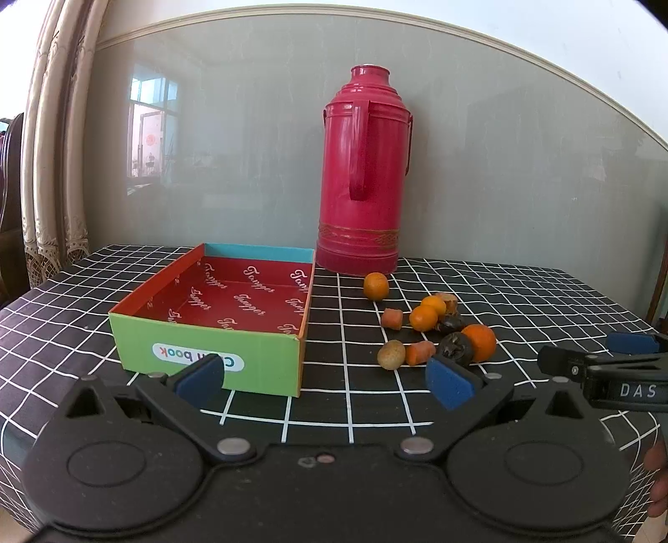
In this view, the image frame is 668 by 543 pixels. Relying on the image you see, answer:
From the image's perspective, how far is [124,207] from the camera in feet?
1.982

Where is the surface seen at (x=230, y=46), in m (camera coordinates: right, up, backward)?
(-0.205, 0.503, -0.498)

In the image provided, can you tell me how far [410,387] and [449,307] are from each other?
16.8cm

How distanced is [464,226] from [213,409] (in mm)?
613

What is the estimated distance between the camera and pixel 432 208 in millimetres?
619

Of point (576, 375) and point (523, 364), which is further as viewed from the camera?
point (523, 364)

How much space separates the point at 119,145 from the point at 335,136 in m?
0.515

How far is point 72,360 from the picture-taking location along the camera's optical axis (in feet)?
0.726

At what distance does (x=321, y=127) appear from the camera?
22.27 inches

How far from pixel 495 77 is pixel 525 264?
45.8 cm

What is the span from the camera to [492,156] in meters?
0.581

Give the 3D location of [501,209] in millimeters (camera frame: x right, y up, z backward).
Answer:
(398, 169, -618)

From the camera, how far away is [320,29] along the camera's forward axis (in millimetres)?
490

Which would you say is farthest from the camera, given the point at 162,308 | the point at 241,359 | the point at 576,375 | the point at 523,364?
the point at 162,308

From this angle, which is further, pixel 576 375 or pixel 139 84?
pixel 139 84

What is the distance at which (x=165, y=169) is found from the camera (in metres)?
0.582

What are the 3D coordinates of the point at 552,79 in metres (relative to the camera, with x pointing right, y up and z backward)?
(0.577, 0.519, -0.502)

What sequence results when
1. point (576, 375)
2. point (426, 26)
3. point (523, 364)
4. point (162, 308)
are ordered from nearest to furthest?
point (576, 375)
point (523, 364)
point (162, 308)
point (426, 26)

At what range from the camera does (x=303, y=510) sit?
0.042 meters

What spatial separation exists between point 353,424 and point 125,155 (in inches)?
28.40

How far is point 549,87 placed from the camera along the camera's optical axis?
511 mm

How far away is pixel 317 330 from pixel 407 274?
0.826 feet
